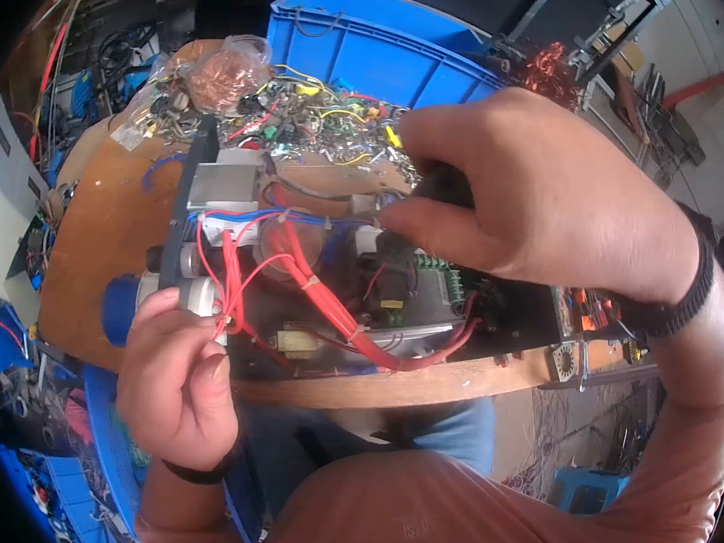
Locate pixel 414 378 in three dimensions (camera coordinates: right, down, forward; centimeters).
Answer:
(7.1, 14.9, 36.8)

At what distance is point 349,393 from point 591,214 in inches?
13.30

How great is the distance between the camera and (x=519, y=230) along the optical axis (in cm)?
7.5

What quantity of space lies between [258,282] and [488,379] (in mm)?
370

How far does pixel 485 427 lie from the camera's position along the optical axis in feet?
1.746

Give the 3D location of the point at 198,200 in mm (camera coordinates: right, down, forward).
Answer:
(-125, -53, 184)

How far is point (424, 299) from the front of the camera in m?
0.269

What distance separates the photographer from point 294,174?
0.423 m

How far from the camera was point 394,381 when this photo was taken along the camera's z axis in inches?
14.06

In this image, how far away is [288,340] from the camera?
0.282m

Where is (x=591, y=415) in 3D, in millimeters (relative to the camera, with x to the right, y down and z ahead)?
(1583, 1038, 1286)

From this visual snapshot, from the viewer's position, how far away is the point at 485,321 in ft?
0.999

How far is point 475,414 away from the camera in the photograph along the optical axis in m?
0.554

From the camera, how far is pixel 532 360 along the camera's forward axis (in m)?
0.441

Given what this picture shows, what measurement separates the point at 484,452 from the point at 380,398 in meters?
0.356
